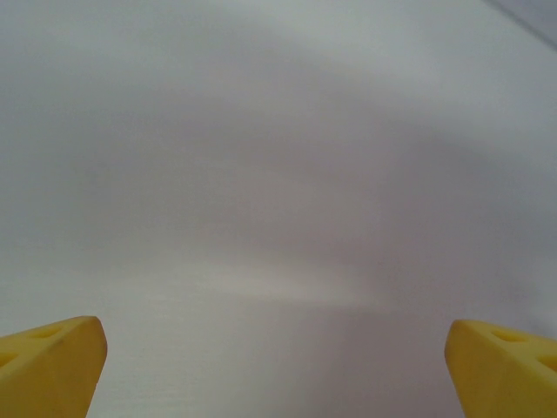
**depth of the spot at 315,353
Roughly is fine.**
around 0.22 meters

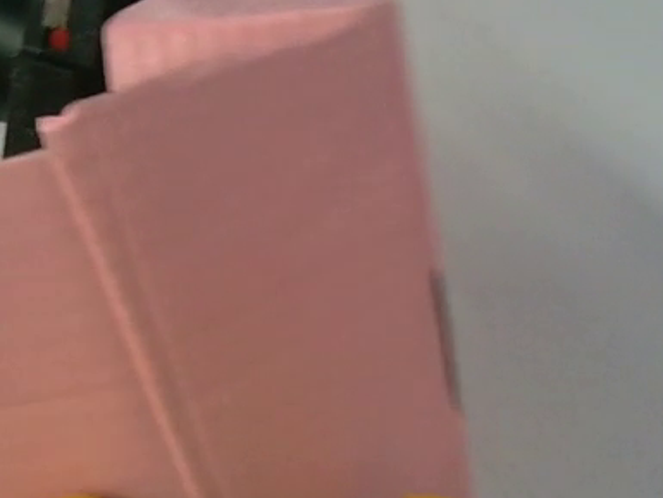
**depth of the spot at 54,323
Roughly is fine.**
around 0.08 meters

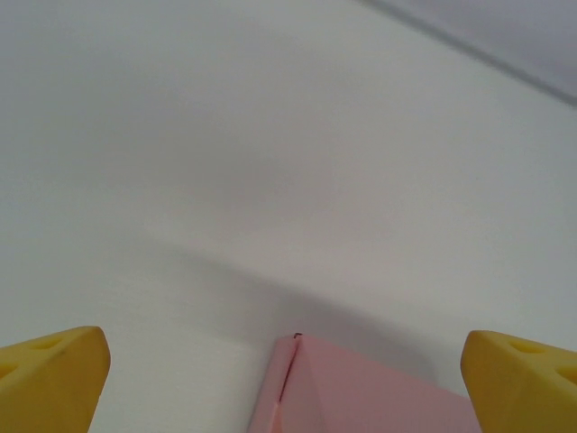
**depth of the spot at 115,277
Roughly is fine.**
around 0.24 meters

